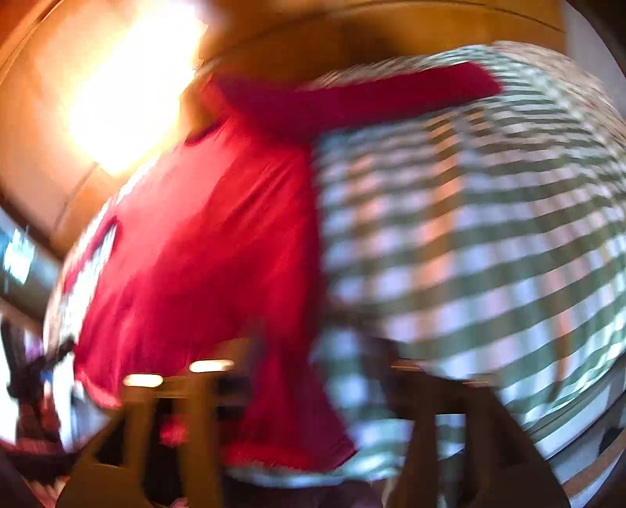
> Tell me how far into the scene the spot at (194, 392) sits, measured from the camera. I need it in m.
Measured from the camera, the spot at (194, 392) is 0.065 meters away.
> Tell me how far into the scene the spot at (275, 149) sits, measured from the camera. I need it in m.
Measured from the camera, the spot at (275, 149) is 0.252 meters away.
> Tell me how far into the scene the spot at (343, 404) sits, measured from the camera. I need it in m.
Measured from the camera, the spot at (343, 404) is 0.129 meters away.
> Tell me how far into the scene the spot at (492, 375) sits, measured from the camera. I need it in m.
Measured from the camera, the spot at (492, 375) is 0.105 meters away.
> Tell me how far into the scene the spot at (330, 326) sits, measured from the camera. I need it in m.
Measured from the camera, the spot at (330, 326) is 0.150 meters away.
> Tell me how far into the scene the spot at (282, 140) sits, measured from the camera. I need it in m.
Measured from the camera, the spot at (282, 140) is 0.263 meters away.
